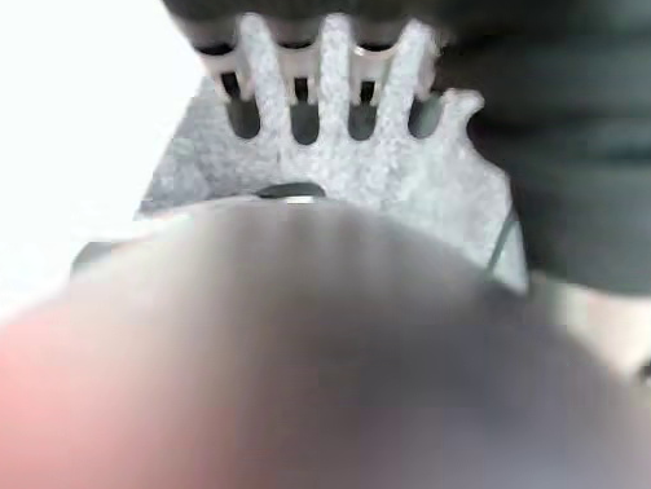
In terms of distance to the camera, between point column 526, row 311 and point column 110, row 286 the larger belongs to point column 110, row 286.
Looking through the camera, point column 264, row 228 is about 11.5 cm away.
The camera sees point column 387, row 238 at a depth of 11.1 cm.
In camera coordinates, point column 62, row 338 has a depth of 7.8 cm.
